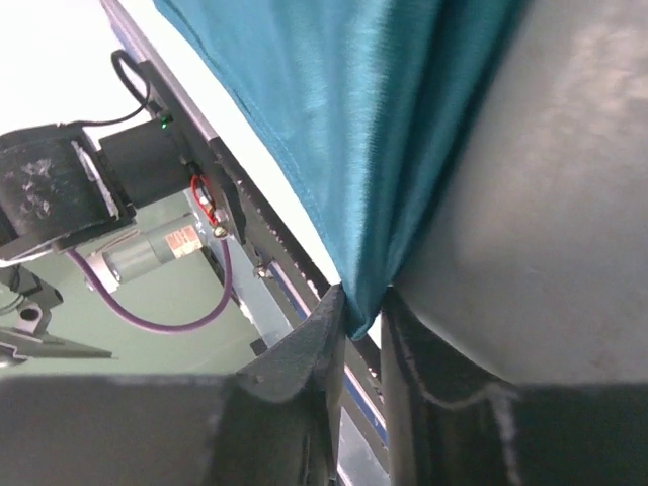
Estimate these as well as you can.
Taking depth into account, pixel 438,368 and pixel 330,194 are 68 mm apart.
From the viewpoint of this photo, pixel 330,194 is 133 mm away.
Pixel 66,146 is at a depth of 333 mm.
